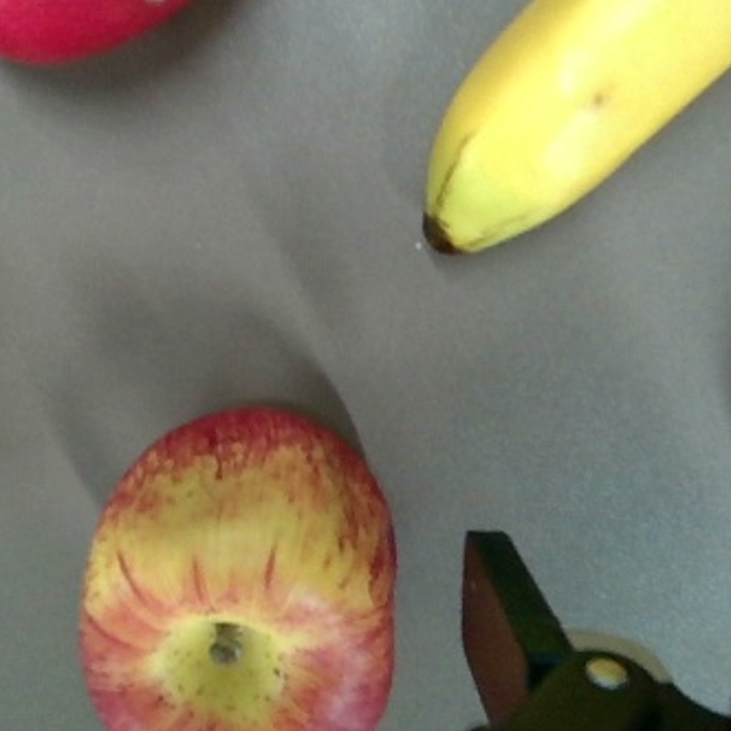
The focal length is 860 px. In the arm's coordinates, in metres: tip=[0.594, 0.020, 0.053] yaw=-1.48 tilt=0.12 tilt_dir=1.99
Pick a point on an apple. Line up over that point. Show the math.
Apple: pixel (241, 597)
Where the gripper would land: (213, 587)
Gap right in the picture ≈ 0.006 m
Gap up in the picture ≈ 0.001 m
Picture right, in the arm's axes = (cos(yaw), sin(yaw)) = (cos(-1.48), sin(-1.48)) = (0.091, -0.996)
Picture up, in the arm's axes = (-sin(yaw), cos(yaw)) = (0.996, 0.091)
Move = gap right × picture right + gap up × picture up = 0.006 × (0.091, -0.996) + 0.001 × (0.996, 0.091) = (0.002, -0.006) m
New position = tip + move = (0.594, 0.020) + (0.002, -0.006) = (0.596, 0.014) m
Length of the move = √(0.002² + (-0.006)²) = 0.006 m
Lined up to begin with (within 0.02 m)? 0.006 < 0.02, so yes
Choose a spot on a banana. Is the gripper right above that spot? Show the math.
Banana: pixel (679, 36)
Where the gripper would land: (213, 587)
Gap right in the picture ≈ 0.089 m
Gap up in the picture ≈ 0.103 m
Picture right, in the arm's axes = (cos(yaw), sin(yaw)) = (cos(-1.48), sin(-1.48)) = (0.091, -0.996)
Picture up, in the arm's axes = (-sin(yaw), cos(yaw)) = (0.996, 0.091)
Move = gap right × picture right + gap up × picture up = 0.089 × (0.091, -0.996) + 0.103 × (0.996, 0.091) = (0.111, -0.079) m
New position = tip + move = (0.594, 0.020) + (0.111, -0.079) = (0.705, -0.059) m
Length of the move = √(0.111² + (-0.079)²) = 0.136 m
Lined up (within 0.02 m)? 0.136 ≥ 0.02, so no
